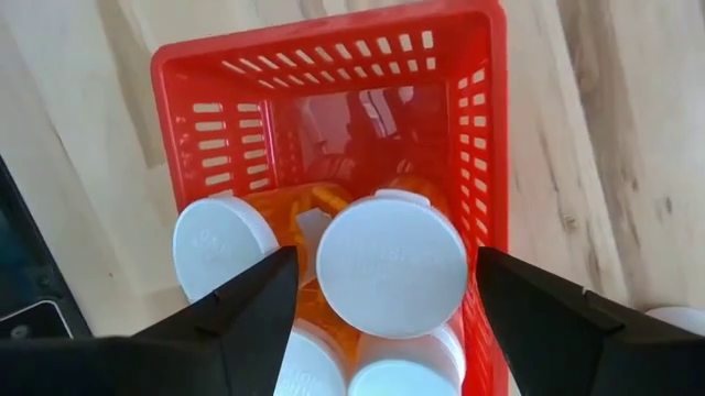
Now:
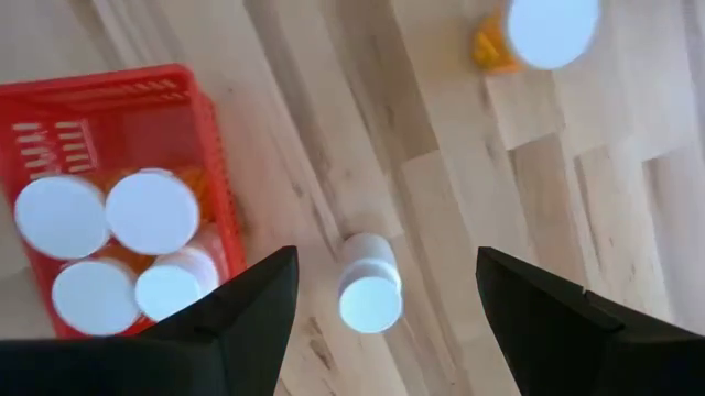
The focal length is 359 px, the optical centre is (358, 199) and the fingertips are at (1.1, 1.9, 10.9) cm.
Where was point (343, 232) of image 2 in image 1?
[638, 300]
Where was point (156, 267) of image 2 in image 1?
[387, 362]
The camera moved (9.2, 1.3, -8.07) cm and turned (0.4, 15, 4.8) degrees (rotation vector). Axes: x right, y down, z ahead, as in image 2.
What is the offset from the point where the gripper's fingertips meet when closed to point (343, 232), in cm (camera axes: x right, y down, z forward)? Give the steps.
In image 1: (638, 300)
Lens distortion: small
With the camera's turn undone = (638, 300) rotated by (-0.4, -15, -4.8) degrees = (516, 271)
Disparity in x = 516 - 343 = 173 px
Pixels from centre = 516 - 358 = 158 px
Depth = (focal length * move right - pixels from centre * move ahead) / disparity = (359 * 9.2 - 158 * (-8.07)) / 173 = (3302.8 - (-1275.06)) / 173 = 4577.86 / 173 = 26.5 cm
Right of the camera = (x - centre x) * depth / focal length = (343 - 358) * 26.5 / 359 = -1.1 cm
Down from the camera = (y - centre y) * depth / focal length = (232 - 199) * 26.5 / 359 = 2.4 cm
From the fingertips = (right, down, depth) - fingertips = (-1.1, 2.4, 26.5) - (1.1, 1.9, 10.9) = (-2.2, 0.5, 15.6) cm
Between the fingers? no
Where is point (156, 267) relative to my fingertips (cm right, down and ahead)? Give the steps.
In image 1: (387, 362)
Lens distortion: small
With the camera's turn undone = (387, 362) rotated by (-0.4, -15, -4.8) degrees = (306, 367)
Disparity in x = 306 - 156 = 150 px
Pixels from centre = 306 - 358 = -52 px
Depth = (focal length * move right - pixels from centre * move ahead) / disparity = (359 * 9.2 - (-52) * (-8.07)) / 150 = (3302.8 - 419.64) / 150 = 2883.16 / 150 = 19.2 cm
Right of the camera = (x - centre x) * depth / focal length = (156 - 358) * 19.2 / 359 = -10.8 cm
Down from the camera = (y - centre y) * depth / focal length = (267 - 199) * 19.2 / 359 = 3.6 cm
From the fingertips = (right, down, depth) - fingertips = (-10.8, 3.6, 19.2) - (1.1, 1.9, 10.9) = (-11.9, 1.7, 8.3) cm
Between the fingers? no
